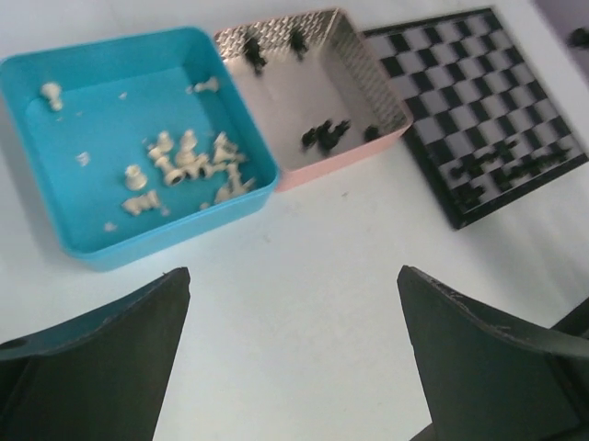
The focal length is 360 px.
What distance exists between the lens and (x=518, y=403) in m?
0.068

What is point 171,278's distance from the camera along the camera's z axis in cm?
12.8

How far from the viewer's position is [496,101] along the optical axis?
499 millimetres

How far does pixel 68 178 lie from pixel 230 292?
0.181 metres

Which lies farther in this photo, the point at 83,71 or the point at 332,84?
the point at 332,84

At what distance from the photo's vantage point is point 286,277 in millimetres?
356

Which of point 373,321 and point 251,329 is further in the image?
point 373,321

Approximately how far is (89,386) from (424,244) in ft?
1.265

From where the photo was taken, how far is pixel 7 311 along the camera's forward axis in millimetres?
285

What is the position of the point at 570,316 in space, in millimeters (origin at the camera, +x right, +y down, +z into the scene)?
(339, 116, 442)

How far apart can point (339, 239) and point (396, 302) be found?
0.297 ft

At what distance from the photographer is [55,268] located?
11.95 inches

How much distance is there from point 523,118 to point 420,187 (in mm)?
212

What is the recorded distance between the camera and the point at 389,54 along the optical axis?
46.6 cm

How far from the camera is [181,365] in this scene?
0.308m

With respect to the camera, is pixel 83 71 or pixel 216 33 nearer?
pixel 83 71

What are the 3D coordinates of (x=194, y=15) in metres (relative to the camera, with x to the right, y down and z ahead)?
(-0.121, -0.245, 0.418)

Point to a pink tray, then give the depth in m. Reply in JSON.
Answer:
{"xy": [350, 154], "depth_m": 0.376}
